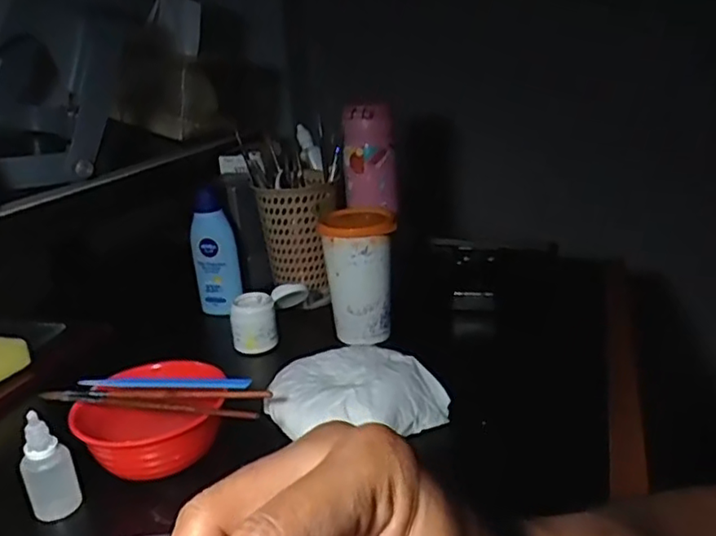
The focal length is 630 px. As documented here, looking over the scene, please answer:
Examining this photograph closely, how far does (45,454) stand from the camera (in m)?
0.419

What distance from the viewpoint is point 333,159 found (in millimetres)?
709

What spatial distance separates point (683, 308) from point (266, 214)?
692mm

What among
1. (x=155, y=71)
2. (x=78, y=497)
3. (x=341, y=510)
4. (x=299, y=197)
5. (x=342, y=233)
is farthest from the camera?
(x=155, y=71)

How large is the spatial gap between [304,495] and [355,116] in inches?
22.06

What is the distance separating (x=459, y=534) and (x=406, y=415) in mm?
289

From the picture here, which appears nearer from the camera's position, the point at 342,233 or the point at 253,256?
the point at 342,233

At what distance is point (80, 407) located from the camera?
46.2 cm

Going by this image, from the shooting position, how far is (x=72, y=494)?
1.441 ft

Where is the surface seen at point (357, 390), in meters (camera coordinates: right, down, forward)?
(0.000, 0.091, 0.472)

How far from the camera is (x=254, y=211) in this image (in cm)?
73.4

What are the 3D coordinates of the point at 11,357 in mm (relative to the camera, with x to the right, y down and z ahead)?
(-324, 84, 593)

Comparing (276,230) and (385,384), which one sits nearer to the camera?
(385,384)

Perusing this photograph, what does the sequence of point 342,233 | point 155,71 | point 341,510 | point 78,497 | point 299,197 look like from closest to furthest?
point 341,510
point 78,497
point 342,233
point 299,197
point 155,71

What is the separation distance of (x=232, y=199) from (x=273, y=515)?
601 millimetres

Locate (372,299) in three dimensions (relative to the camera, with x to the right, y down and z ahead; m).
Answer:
(0.014, 0.030, 0.615)

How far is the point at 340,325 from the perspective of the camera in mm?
636

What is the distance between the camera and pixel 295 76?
114.5 centimetres

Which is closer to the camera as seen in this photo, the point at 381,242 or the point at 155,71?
the point at 381,242

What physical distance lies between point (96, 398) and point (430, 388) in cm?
25.3

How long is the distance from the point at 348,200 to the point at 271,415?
0.309 metres

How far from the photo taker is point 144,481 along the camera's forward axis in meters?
0.445

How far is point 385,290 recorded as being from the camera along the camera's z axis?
0.621m
